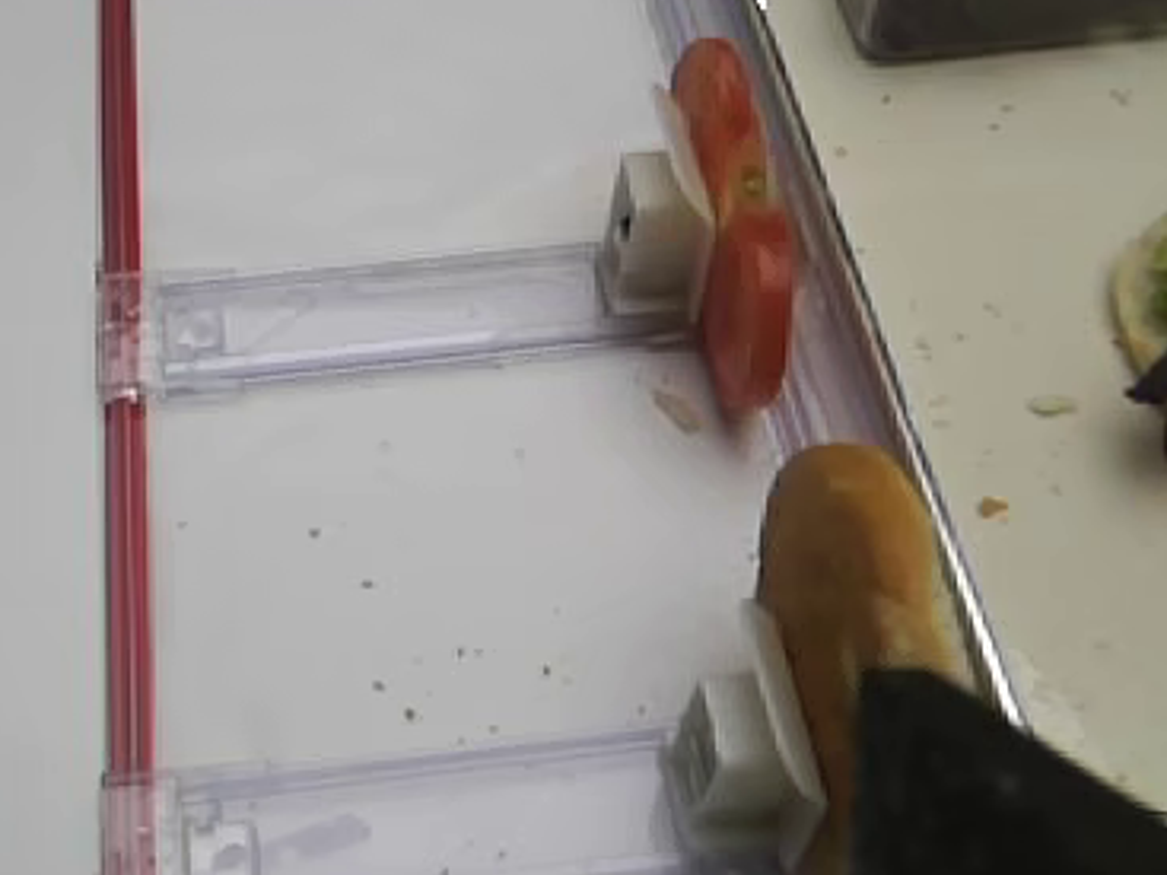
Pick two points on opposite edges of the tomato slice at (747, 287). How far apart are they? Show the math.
Physical size ≈ 4.6 cm
Edges: (747, 211), (747, 412)
Size in the image = 412 - 211 = 201 px
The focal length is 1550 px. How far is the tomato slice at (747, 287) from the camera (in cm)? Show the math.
Distance = focal length · physical size / size in the image = 1550 · 4.6 / 201 = 35.5 cm
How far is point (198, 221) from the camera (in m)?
0.428
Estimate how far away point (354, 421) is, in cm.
39.0
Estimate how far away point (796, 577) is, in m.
0.295
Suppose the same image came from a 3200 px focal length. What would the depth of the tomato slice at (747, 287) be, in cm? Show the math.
Distance = focal length · physical size / size in the image = 3200 · 4.6 / 201 = 73.2 cm
